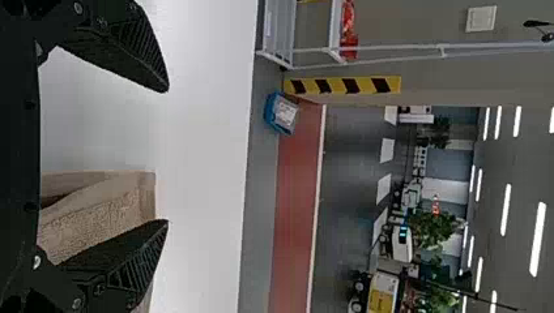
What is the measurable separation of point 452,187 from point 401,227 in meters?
8.671

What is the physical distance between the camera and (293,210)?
97.34 inches

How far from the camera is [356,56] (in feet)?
5.341

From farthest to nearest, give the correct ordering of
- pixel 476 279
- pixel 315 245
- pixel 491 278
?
pixel 476 279, pixel 491 278, pixel 315 245

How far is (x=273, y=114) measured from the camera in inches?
73.72

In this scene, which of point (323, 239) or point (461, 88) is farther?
point (323, 239)

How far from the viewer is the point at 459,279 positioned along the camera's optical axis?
537.8cm

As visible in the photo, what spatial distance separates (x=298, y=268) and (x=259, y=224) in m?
0.980

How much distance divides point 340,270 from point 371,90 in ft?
10.185

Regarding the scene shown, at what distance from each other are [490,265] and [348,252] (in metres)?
5.902

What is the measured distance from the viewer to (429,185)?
554.05 inches

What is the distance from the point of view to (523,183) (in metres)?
5.817

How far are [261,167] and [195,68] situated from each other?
5.439 ft

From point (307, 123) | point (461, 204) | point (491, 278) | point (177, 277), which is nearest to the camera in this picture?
point (177, 277)

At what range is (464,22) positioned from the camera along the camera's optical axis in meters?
1.504

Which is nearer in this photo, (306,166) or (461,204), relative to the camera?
(306,166)

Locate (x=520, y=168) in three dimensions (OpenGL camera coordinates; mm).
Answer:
(5258, -294, -6046)

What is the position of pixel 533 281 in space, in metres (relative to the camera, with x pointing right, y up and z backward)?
(4.319, -2.122, -4.729)

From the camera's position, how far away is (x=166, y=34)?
0.830ft

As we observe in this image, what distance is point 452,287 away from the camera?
17.539 ft

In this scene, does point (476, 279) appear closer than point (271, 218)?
No

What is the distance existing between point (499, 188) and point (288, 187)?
8.063m

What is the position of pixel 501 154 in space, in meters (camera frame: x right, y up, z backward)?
(6.304, 0.022, -7.883)
